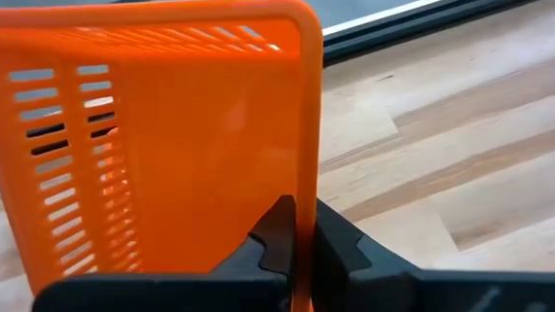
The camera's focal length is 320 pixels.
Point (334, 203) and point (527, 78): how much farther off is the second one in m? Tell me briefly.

0.038 meters behind.

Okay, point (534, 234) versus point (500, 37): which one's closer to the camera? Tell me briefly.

Point (534, 234), I think.

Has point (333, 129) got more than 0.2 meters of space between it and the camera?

yes

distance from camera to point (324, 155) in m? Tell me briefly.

Roughly 0.269 meters from the viewpoint.

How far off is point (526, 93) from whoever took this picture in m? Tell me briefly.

It's 0.282 meters away.

